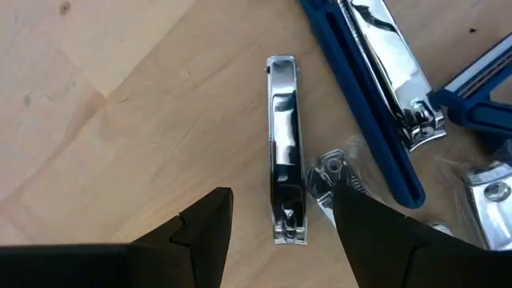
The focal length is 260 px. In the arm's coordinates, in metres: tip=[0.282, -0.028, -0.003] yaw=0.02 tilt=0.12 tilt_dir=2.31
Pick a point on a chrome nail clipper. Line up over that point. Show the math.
Chrome nail clipper: pixel (285, 144)
Going straight down, the gripper lands at: (282, 191)
Offset right in the picture: about 0.000 m
Offset up in the picture: about 0.021 m
Picture right, in the arm's axes = (cos(yaw), sin(yaw)) = (cos(0.02), sin(0.02)) = (1.000, 0.020)
Picture up, in the arm's axes = (-sin(yaw), cos(yaw)) = (-0.020, 1.000)
Move = offset right * picture right + offset up * picture up = 0.000 * (1.000, 0.020) + 0.021 * (-0.020, 1.000) = (0.000, 0.021) m
Target = tip + move = (0.282, -0.028) + (0.000, 0.021) = (0.282, -0.007) m
Length of the move = sqrt(0.000^2 + 0.021^2) = 0.021 m
Lined up already (within 0.02 m)? 0.021 >= 0.02, so no
